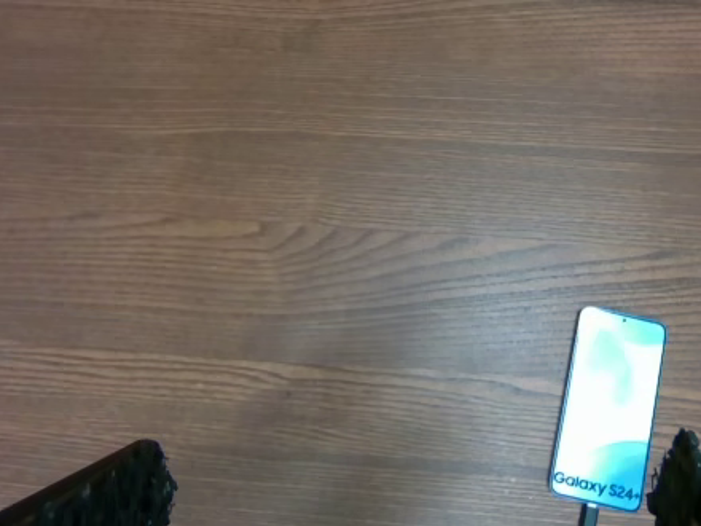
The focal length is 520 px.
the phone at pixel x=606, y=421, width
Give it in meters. roughly 0.075 meters
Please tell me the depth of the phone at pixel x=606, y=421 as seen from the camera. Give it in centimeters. That's 42.8 centimeters.
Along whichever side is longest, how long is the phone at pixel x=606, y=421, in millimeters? It's 156 millimeters long.
